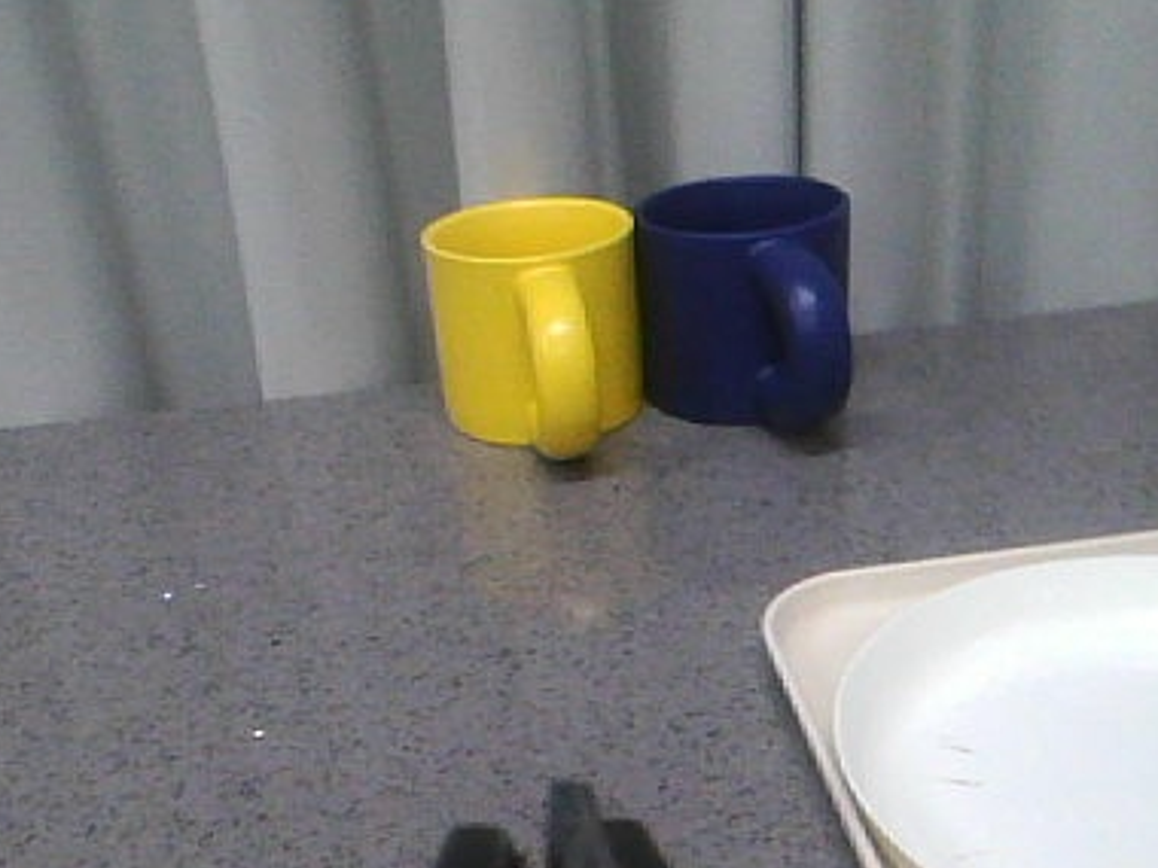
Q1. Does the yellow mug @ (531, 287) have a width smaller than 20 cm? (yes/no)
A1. Yes.

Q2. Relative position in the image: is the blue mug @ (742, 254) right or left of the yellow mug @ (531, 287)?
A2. Right.

